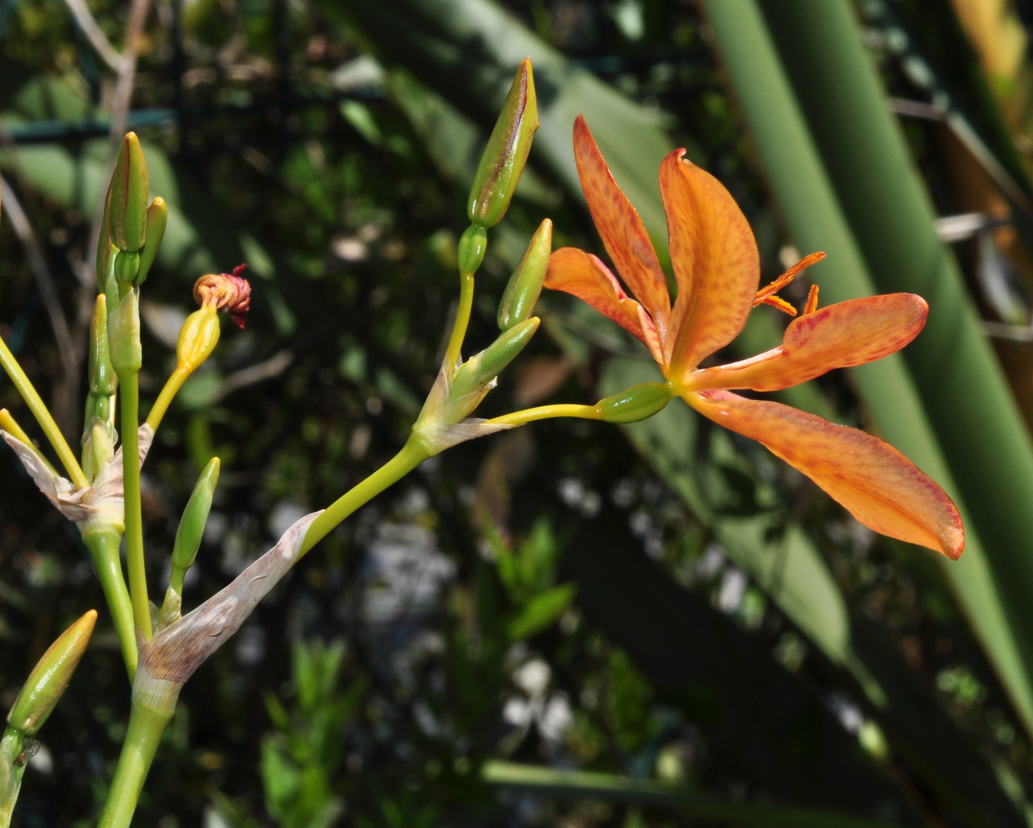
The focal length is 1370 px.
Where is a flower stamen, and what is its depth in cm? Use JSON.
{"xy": [782, 282], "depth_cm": 17.4}
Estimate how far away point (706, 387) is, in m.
0.151
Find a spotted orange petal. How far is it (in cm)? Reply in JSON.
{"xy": [846, 470], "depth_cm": 13.8}
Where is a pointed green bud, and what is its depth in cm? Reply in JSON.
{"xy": [506, 151], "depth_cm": 13.9}
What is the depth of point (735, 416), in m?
0.143
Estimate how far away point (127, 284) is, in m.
0.133
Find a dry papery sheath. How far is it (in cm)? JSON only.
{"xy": [212, 620], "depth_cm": 13.1}
